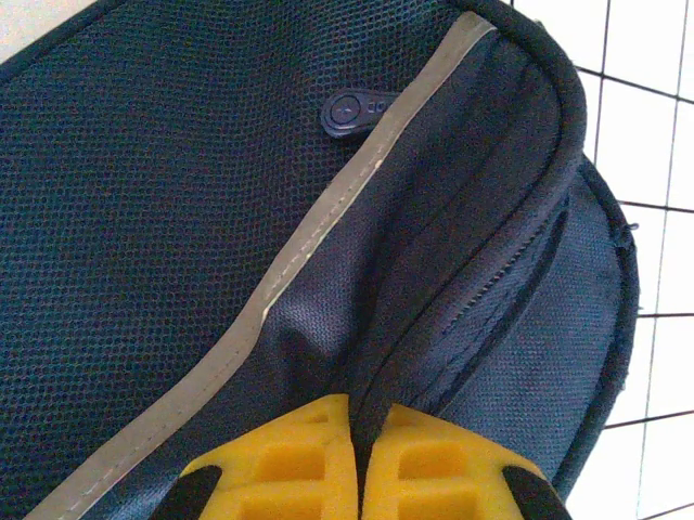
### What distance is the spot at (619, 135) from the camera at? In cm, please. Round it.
36 centimetres.

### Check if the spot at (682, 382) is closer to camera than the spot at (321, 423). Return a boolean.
False

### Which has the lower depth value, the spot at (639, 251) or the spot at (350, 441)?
The spot at (350, 441).

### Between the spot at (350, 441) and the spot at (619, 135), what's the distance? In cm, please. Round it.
39 centimetres.

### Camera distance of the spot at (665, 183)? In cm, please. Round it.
39 centimetres.

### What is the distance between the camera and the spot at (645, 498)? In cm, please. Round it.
41 centimetres.

